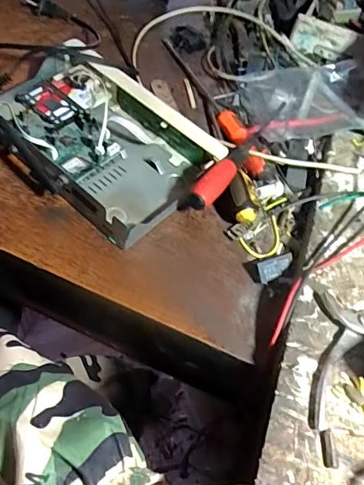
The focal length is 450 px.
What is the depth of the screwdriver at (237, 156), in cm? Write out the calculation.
Edges: (285, 103), (190, 207)
Real size across the view ≈ 13.9 cm
Apparent size = √((285 - 190)² + (207 - 103)²) = 141 px
Distance from the camera = focal length × real size / apparent size = 450 × 13.9 / 141 = 44.4 cm
